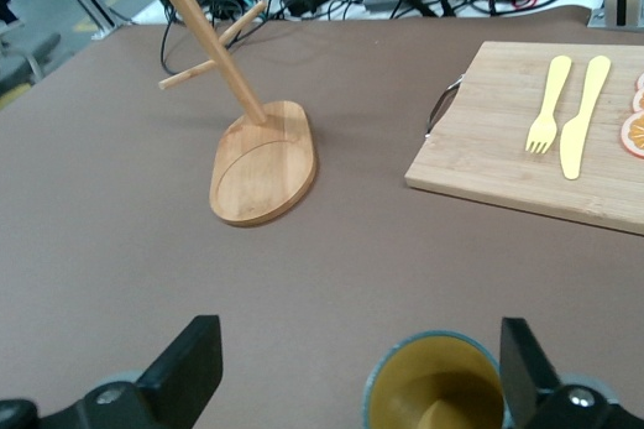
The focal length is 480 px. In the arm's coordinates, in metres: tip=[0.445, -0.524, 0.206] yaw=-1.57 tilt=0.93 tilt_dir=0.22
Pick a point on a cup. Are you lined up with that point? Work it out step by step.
Cup: pixel (434, 406)
Where the gripper would land if lowered vertically: below the image
Error right in the image: about -0.020 m
Error up in the image: about 0.052 m
Image right, in the arm's axes = (cos(yaw), sin(yaw)) = (cos(-1.57), sin(-1.57)) = (0.001, -1.000)
Image up, in the arm's axes = (-sin(yaw), cos(yaw)) = (1.000, 0.001)
Move = error right * image right + error up * image up = -0.020 * (0.001, -1.000) + 0.052 * (1.000, 0.001) = (0.052, 0.020) m
Goal = tip + move = (0.445, -0.524) + (0.052, 0.020) = (0.497, -0.504) m
Length of the move = sqrt(0.052^2 + 0.020^2) = 0.056 m
Lined up (within 0.02 m)? 0.056 >= 0.02, so no
